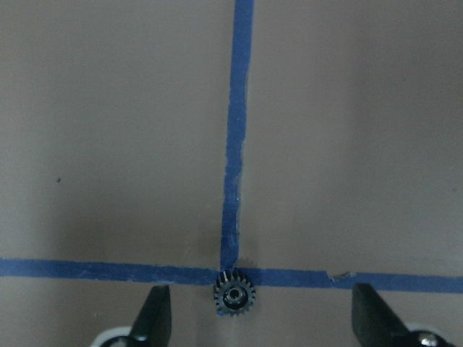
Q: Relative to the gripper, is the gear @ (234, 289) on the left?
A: Yes
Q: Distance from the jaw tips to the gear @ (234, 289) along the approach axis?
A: ~0.022 meters
